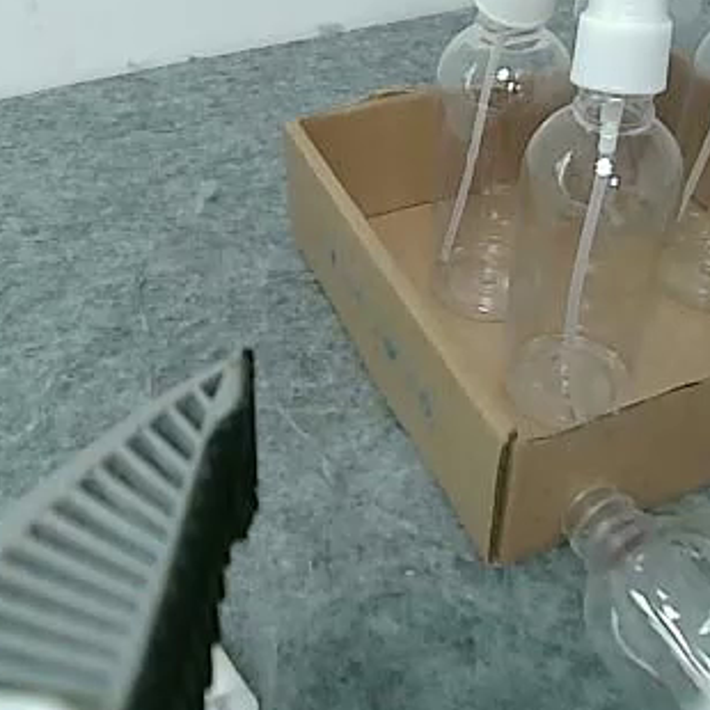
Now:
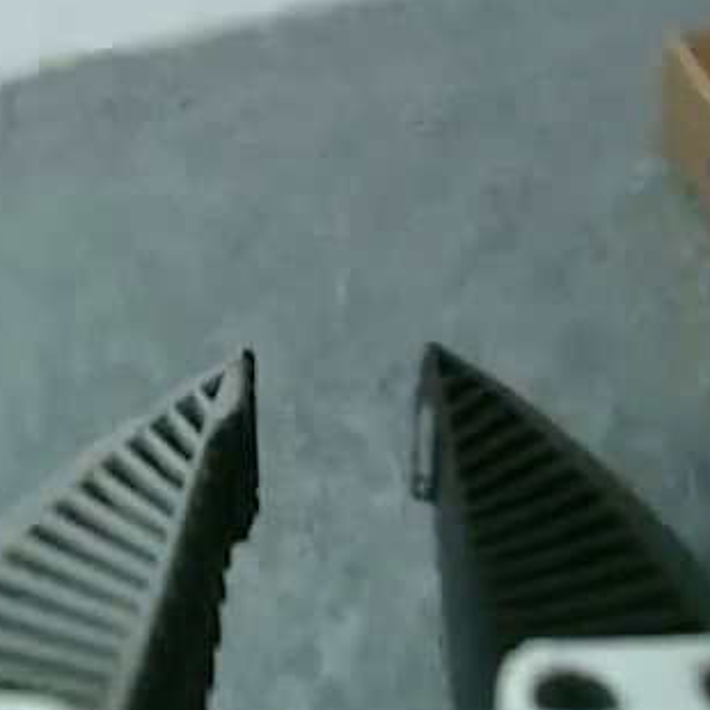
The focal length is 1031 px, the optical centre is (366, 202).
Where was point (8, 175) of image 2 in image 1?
out of view
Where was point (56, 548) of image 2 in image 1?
on the gripper
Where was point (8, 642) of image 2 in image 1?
on the gripper
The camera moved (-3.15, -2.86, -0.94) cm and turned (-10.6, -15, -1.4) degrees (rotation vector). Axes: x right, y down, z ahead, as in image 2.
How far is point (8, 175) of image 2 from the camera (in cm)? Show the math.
Same point in image 1: out of view, so can't triangulate
Depth by eye ≈ 38.3 cm
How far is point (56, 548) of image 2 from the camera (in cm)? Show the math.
Same point in image 1: it moves with the camera, so can't triangulate
Depth by eye ≈ 8.9 cm
